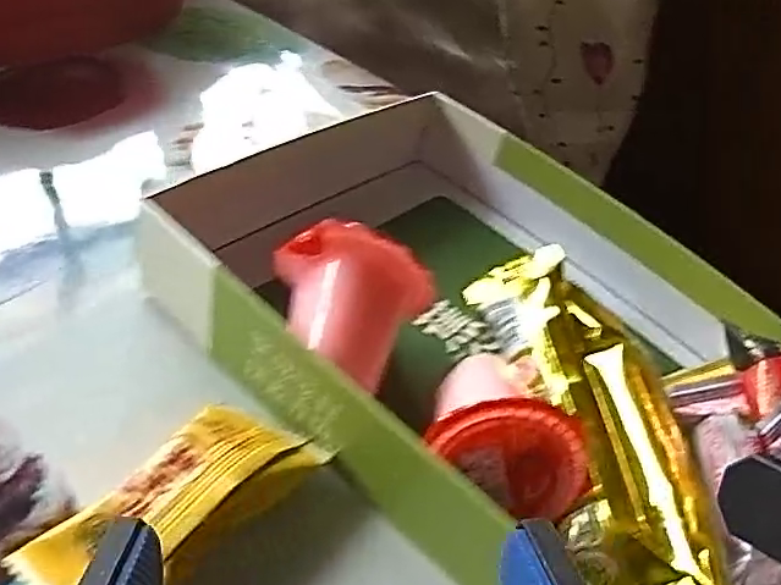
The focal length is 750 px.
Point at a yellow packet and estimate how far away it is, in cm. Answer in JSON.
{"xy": [224, 464], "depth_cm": 18.1}
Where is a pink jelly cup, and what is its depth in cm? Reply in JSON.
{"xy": [353, 282], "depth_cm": 20.9}
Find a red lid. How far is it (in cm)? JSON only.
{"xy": [523, 453], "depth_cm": 17.8}
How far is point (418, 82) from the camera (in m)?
0.62
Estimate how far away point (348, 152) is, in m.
0.28
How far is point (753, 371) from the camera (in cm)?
21.5
